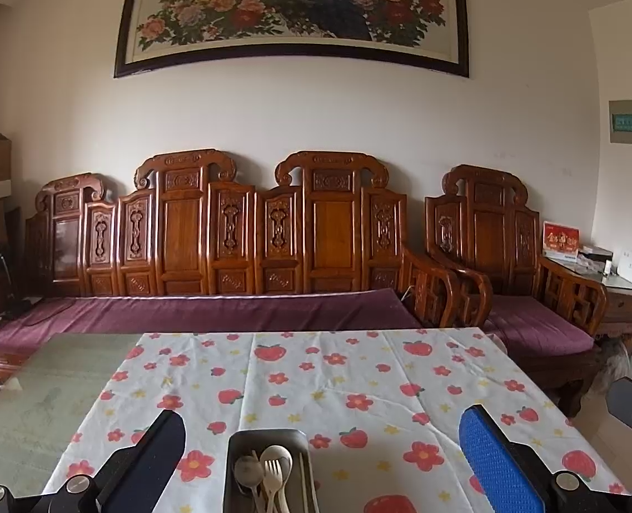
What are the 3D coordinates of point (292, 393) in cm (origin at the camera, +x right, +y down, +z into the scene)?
(-5.0, 27.8, 65.9)

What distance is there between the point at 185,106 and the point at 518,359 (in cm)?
180.7

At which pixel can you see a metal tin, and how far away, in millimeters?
(272, 494), 387 millimeters

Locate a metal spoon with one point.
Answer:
(248,469)

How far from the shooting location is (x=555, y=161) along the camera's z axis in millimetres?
1611

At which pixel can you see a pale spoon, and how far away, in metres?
[279,456], 0.450 metres

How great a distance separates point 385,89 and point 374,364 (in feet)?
4.370

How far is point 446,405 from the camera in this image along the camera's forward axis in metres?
0.612

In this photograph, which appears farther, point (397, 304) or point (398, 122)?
point (398, 122)

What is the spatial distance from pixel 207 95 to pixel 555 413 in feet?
5.872

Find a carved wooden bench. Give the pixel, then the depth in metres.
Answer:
(239,247), 1.543 metres

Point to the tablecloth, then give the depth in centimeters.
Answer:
(379, 382), 69.7 centimeters

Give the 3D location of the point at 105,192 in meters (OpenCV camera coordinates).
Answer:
(-1.089, -0.378, 1.532)

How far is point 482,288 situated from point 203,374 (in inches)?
35.40

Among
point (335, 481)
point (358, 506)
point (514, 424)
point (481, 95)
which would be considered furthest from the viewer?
point (481, 95)

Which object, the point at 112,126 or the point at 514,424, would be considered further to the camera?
the point at 112,126

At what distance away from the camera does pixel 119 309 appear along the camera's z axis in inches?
51.85

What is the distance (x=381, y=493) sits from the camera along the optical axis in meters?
0.407

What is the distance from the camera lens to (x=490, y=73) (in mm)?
1497

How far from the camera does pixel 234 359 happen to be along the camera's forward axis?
2.557ft

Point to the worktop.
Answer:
(18,425)

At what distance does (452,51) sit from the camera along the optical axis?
1.454m

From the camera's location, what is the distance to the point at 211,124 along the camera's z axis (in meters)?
1.516
